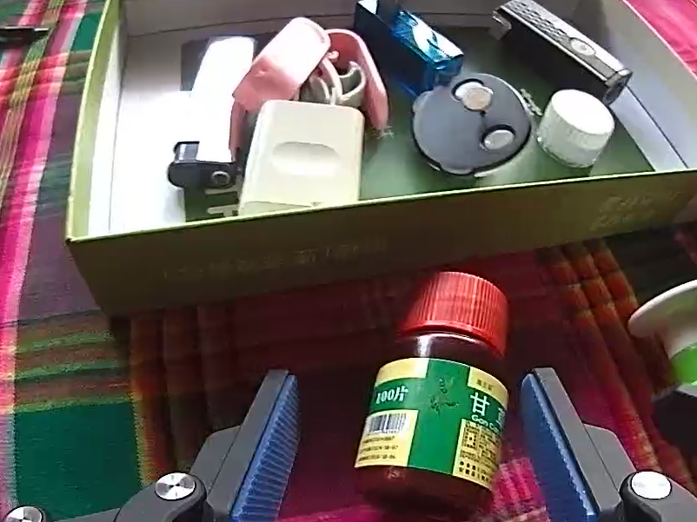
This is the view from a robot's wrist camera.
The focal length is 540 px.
In a horizontally flipped copy of this photo, which side of the black remote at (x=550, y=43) would the brown pill bottle at (x=430, y=439) be on: left or right?
A) left
B) right
B

Moving the center of a region of interest from the brown pill bottle at (x=430, y=439) over to the black remote, is the horizontal move to the right or left?
A) right
B) left
A

If the arm drove the camera straight at either of the brown pill bottle at (x=430, y=439) or the black remote at the same speed, which would leave more time to stop before impact?
A) the black remote
B) the brown pill bottle
A

